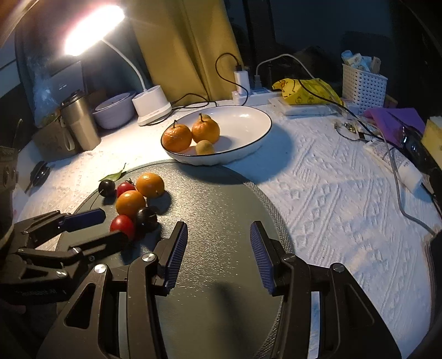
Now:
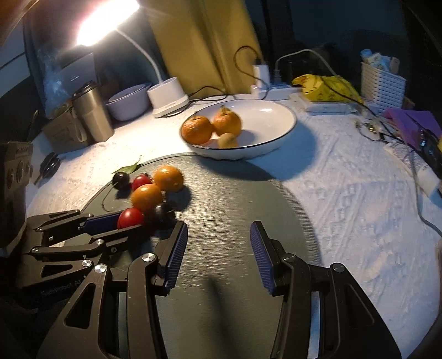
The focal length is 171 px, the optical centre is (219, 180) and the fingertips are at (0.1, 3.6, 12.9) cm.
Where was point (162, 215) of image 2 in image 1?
[143, 219]
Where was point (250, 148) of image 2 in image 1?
[227, 153]
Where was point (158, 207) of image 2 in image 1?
[139, 212]
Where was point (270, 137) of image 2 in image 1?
[246, 142]
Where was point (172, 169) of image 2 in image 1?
[153, 176]
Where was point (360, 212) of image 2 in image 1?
[336, 210]
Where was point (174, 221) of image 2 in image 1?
[155, 225]
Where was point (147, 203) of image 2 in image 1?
[130, 208]
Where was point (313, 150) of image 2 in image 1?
[290, 153]
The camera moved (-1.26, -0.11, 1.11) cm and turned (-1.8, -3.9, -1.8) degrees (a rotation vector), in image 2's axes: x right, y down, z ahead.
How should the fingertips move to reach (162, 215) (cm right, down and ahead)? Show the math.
In image 1: (143, 219)
Lens distortion: small
Corrected for the turn = (143, 219) rotated by (1.8, 3.9, 1.8) degrees = (156, 210)
Parallax in x = 156 - 162 = -6 px, too small to triangulate
Depth by eye ≈ 14.9 cm
Right of the camera ≈ -5.2 cm
Down from the camera ≈ 3.2 cm
Offset = (right, down, depth) - fingertips = (-5.2, 3.2, 14.9) - (0.1, 3.6, 12.9) = (-5.3, -0.4, 2.0) cm
Is that point where the fingertips would close? no
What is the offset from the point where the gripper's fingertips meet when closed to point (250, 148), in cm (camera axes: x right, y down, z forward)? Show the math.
In image 1: (227, 153)
Lens distortion: too large to triangulate
Depth by eye ≈ 18.0 cm
Right of the camera ≈ 3.4 cm
Down from the camera ≈ -3.5 cm
Offset = (right, down, depth) - fingertips = (3.4, -3.5, 18.0) - (0.1, 3.6, 12.9) = (3.3, -7.1, 5.1) cm
Is that point where the fingertips would close? no
